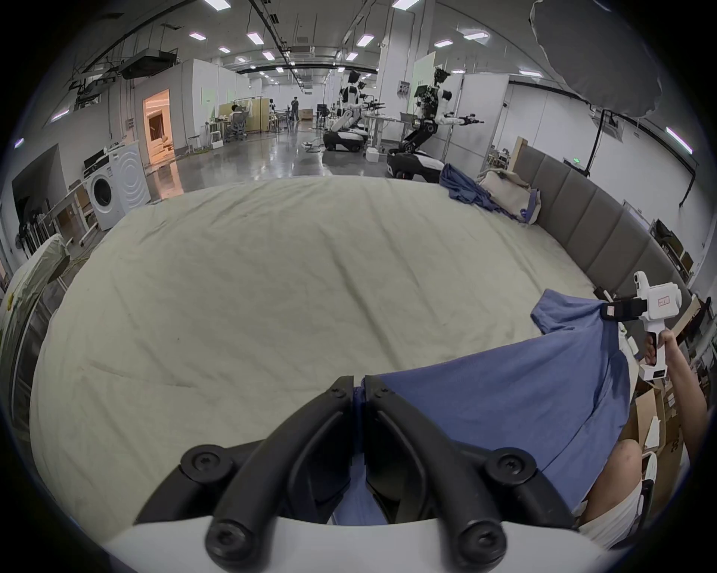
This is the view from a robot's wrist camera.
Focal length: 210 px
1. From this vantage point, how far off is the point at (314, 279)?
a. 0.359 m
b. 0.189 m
a
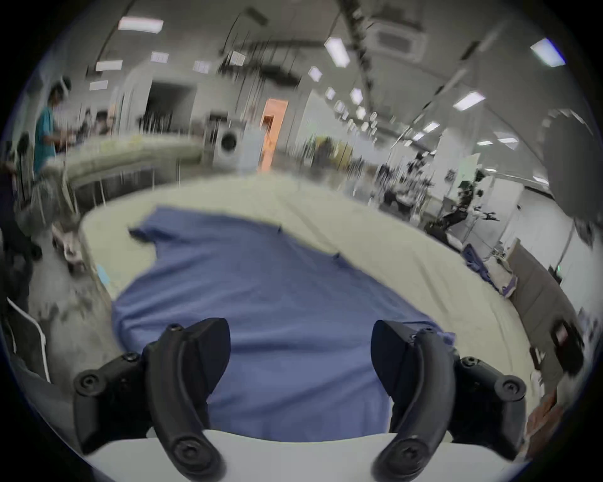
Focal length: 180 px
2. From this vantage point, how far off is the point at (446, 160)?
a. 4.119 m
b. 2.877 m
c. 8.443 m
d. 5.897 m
a
